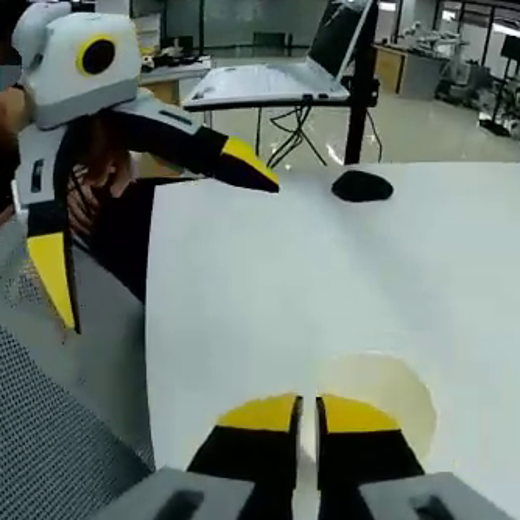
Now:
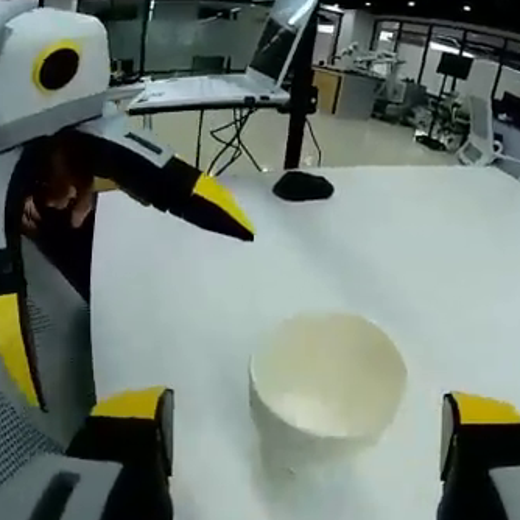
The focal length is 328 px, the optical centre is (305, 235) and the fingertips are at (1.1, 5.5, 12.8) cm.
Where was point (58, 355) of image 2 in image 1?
[114, 357]
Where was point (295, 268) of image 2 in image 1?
[347, 274]
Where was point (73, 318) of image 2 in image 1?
[130, 321]
